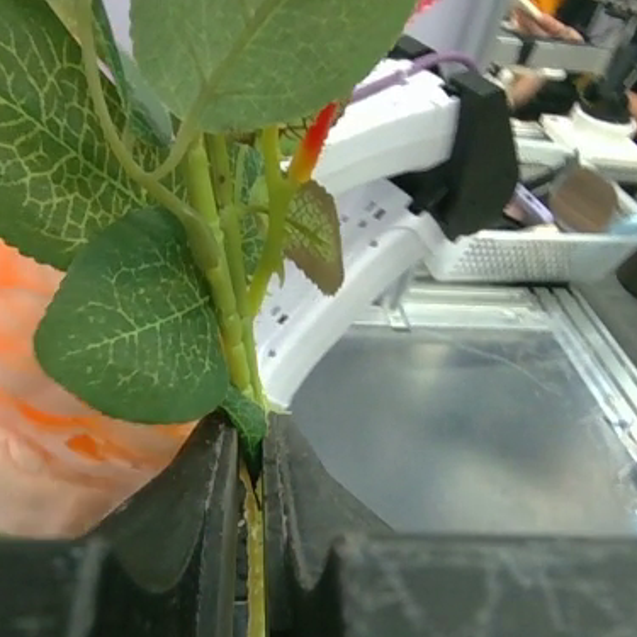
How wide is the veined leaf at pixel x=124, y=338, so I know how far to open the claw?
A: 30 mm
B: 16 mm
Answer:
A
